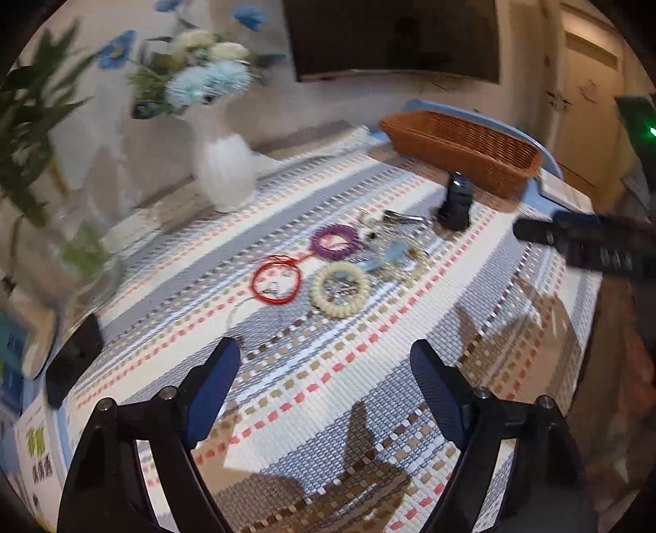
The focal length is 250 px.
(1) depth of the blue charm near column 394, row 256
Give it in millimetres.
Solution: Somewhere near 256 millimetres.
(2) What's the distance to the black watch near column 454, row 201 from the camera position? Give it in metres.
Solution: It's about 0.241 metres away.
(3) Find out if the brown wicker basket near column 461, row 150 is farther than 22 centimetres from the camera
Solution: yes
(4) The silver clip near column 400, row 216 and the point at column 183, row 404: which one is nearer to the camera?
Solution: Going with the point at column 183, row 404.
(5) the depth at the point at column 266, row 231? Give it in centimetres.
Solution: Approximately 31.1 centimetres.
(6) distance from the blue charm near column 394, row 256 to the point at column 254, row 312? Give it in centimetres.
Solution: Roughly 15.1 centimetres in a straight line.
